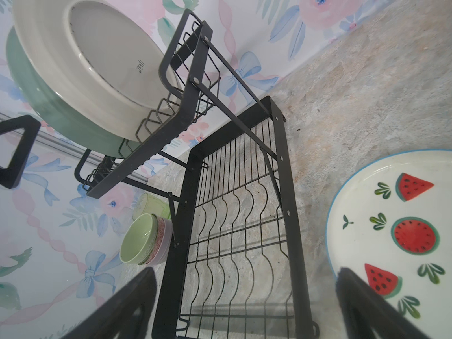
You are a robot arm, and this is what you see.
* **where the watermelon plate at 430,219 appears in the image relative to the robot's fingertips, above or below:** above
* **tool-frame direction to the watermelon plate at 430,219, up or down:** down
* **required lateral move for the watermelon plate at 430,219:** right
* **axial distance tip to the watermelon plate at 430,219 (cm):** 10
